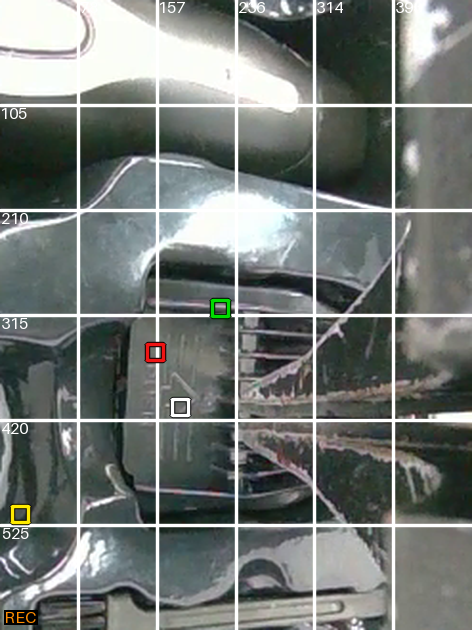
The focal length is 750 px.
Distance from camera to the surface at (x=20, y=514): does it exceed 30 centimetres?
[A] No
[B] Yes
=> [A] No
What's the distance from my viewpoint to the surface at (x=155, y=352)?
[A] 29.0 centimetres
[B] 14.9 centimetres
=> [B] 14.9 centimetres
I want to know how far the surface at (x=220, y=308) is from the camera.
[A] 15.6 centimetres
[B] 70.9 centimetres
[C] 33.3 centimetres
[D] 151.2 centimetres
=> [A] 15.6 centimetres
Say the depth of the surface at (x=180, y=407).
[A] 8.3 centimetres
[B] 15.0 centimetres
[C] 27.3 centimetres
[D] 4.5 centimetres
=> [B] 15.0 centimetres
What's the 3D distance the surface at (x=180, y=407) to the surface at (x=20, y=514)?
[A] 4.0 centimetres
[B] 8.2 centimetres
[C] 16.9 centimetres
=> [A] 4.0 centimetres
